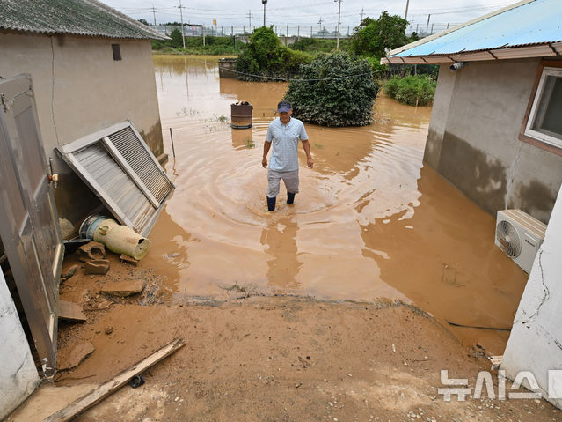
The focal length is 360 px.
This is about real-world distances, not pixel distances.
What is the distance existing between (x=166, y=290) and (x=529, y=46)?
4961 mm

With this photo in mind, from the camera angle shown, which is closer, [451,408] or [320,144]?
[451,408]

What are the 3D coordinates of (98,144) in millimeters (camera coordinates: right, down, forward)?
(-2947, -1068, 5837)

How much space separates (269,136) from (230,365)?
3.83m

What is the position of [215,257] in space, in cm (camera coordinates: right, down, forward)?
(-93, 66, 511)

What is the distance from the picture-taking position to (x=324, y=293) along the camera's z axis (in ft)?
14.4

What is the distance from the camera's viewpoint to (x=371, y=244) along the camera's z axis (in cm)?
556

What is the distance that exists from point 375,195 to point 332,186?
0.95 m

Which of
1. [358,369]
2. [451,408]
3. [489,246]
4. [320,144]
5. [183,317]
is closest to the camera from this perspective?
[451,408]

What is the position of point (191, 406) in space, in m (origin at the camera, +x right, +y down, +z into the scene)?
(-0.62, 1.35, 2.51)

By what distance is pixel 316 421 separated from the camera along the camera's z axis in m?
2.42

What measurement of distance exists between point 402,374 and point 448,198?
5.13m

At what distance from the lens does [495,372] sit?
305 cm

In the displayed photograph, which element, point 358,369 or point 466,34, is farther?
point 466,34

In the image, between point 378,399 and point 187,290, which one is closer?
point 378,399

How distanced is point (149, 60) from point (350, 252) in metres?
6.95

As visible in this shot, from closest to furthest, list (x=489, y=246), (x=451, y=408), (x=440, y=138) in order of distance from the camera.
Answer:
(x=451, y=408)
(x=489, y=246)
(x=440, y=138)

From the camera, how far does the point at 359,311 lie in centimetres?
401

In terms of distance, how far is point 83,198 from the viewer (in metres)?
5.63

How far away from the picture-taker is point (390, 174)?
8713 millimetres

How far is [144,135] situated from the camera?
27.3 ft

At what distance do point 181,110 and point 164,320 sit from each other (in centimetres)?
1360

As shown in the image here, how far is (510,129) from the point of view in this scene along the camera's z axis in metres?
6.00
